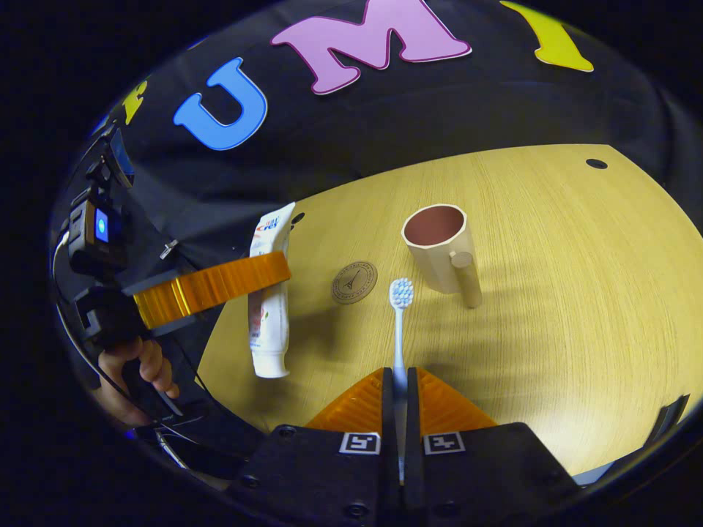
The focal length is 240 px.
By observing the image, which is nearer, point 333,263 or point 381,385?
point 381,385

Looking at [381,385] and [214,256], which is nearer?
[381,385]

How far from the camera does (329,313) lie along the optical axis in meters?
0.38

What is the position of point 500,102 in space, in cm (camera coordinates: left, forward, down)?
(-29.0, 31.3, -40.6)

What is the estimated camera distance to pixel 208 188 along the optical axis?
0.75 metres

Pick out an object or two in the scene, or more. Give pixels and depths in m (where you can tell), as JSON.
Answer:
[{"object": "toothbrush", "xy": [399, 322]}, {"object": "cup", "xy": [440, 249], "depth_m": 0.220}]

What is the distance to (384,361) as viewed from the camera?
265mm

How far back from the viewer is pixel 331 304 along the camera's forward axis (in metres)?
0.39

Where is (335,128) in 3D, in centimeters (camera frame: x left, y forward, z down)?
(5.7, 49.7, -37.8)

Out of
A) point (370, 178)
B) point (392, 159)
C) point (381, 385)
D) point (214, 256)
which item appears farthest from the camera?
point (214, 256)

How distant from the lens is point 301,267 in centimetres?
52.0

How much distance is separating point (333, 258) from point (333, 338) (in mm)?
194

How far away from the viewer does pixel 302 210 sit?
761mm

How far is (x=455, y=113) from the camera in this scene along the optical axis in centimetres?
38.4

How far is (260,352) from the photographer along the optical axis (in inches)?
7.12

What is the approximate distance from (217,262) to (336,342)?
0.85 metres

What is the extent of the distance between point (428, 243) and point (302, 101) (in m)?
0.48

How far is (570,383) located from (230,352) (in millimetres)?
584
